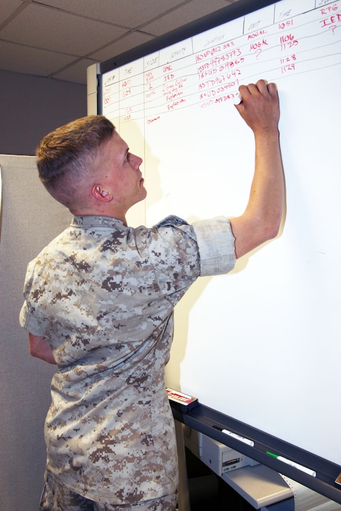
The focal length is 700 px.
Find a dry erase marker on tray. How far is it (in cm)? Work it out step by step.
Pixel: (293, 464)
Edge pixels: (266, 452), (315, 474)
Span in pixels = sqrt((315 - 266)**2 + (474 - 452)**2) = 54 px
Real span ~ 13.0 cm
Distance from the camera = focal length * real span / span in pixels = 700 * 13.0 / 54 = 168.5 cm
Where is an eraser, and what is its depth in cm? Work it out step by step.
Pixel: (181, 401)
Edge pixels: (166, 390), (194, 407)
Span in pixels = sqrt((194 - 166)**2 + (407 - 390)**2) = 33 px
Real span ~ 9.4 cm
Distance from the camera = focal length * real span / span in pixels = 700 * 9.4 / 33 = 199.4 cm
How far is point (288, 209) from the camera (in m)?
1.73
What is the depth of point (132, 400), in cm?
170.3
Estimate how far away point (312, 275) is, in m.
1.70
